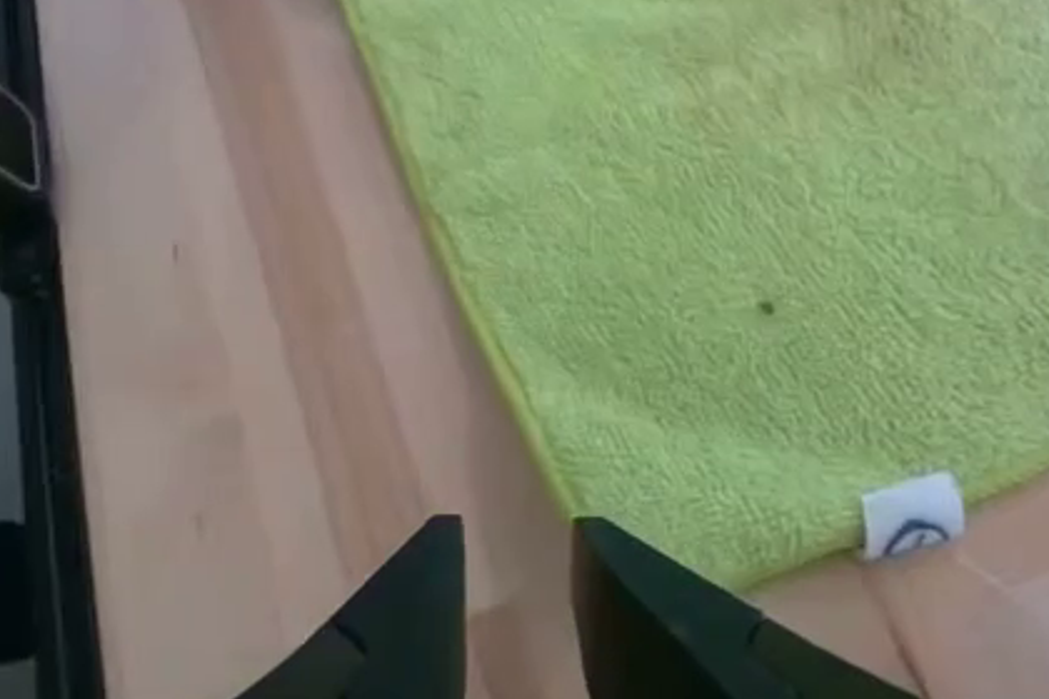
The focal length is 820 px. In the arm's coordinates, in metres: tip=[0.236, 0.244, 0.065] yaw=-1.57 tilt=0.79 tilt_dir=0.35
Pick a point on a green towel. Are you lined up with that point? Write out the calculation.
Green towel: at (840, 200)
Spot straight below the gripper: (628, 617)
Error right in the image: about 0.059 m
Error up in the image: about 0.097 m
Image right, in the arm's axes = (cos(yaw), sin(yaw)) = (cos(-1.57), sin(-1.57)) = (0.001, -1.000)
Image up, in the arm's axes = (-sin(yaw), cos(yaw)) = (1.000, 0.001)
Move = error right * image right + error up * image up = 0.059 * (0.001, -1.000) + 0.097 * (1.000, 0.001) = (0.097, -0.059) m
Goal = tip + move = (0.236, 0.244) + (0.097, -0.059) = (0.333, 0.185) m
Length of the move = sqrt(0.097^2 + (-0.059)^2) = 0.114 m
Lined up (within 0.02 m)? 0.114 >= 0.02, so no
